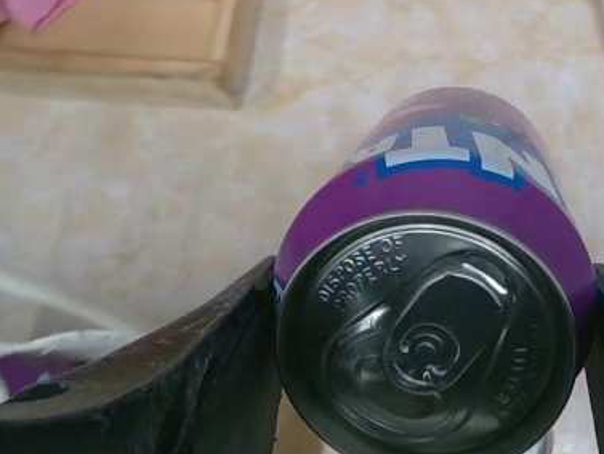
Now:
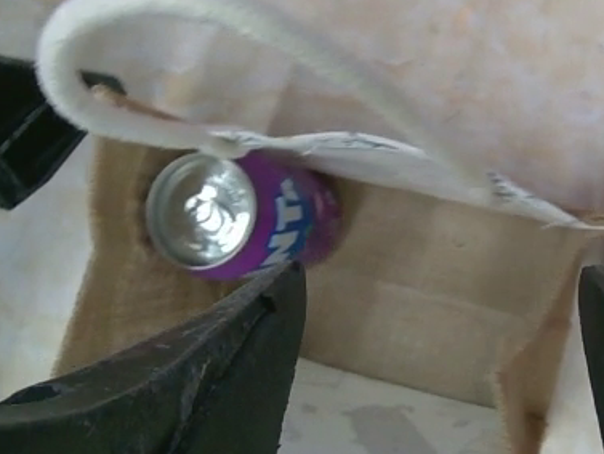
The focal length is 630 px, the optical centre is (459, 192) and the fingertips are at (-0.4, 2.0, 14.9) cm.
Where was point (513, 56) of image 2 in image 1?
[223, 220]
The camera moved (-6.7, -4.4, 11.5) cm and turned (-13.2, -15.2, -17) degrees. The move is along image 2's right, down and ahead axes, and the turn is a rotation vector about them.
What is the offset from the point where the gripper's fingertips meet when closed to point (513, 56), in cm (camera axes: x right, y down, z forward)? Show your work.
Same point in image 1: (223, 220)
Lens distortion: small
Corrected for the turn = (223, 220) rotated by (13.2, 15.2, 17) degrees = (418, 33)
Parallax in x = 418 - 513 = -95 px
Pixels from centre = 418 - 459 = -41 px
Depth = (focal length × move right - pixels from centre × move ahead) / parallax = (630 × (-6.7) - (-41) × 11.5) / (-95) = (-4221 - (-471.5)) / (-95) = -3749.5 / (-95) = 39.5 cm
Right of the camera = (x - centre x) × depth / focal length = (513 - 459) × 39.5 / 630 = 3.4 cm
Down from the camera = (y - centre y) × depth / focal length = (56 - 192) × 39.5 / 630 = -8.5 cm
Offset = (right, down, depth) - fingertips = (3.4, -8.5, 39.5) - (-0.4, 2.0, 14.9) = (3.8, -10.5, 24.6) cm
If I closed now, would that point be between the fingertips? no
